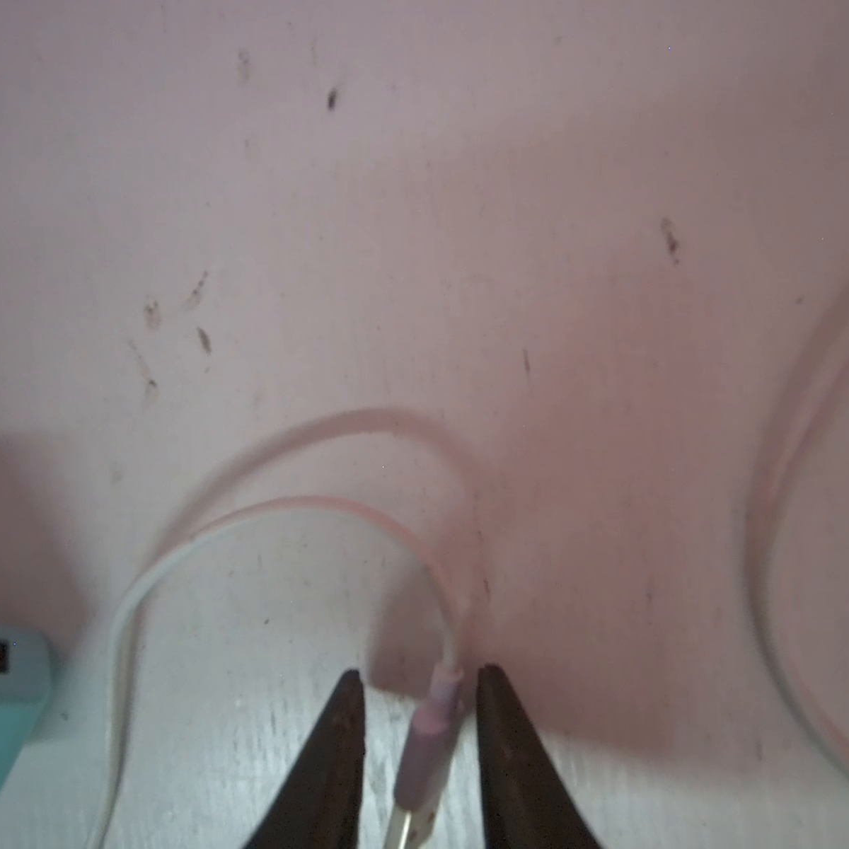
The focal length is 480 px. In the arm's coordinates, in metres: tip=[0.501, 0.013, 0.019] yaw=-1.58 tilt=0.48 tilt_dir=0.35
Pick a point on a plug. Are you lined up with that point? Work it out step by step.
Plug: at (432, 741)
Where the gripper would land: (432, 687)
Gap right in the image ~ 0.001 m
Gap up in the image ~ -0.008 m
Image right, in the arm's axes = (cos(yaw), sin(yaw)) = (cos(-1.58), sin(-1.58)) = (-0.009, -1.000)
Image up, in the arm's axes = (-sin(yaw), cos(yaw)) = (1.000, -0.009)
Move = gap right * image right + gap up * image up = 0.001 * (-0.009, -1.000) + (-0.008) * (1.000, -0.009) = (-0.008, -0.001) m
Target = tip + move = (0.501, 0.013) + (-0.008, -0.001) = (0.493, 0.012) m
Length of the move = sqrt((-0.008)**2 + (-0.001)**2) = 0.008 m
Lined up (within 0.02 m)? 0.008 < 0.02, so yes
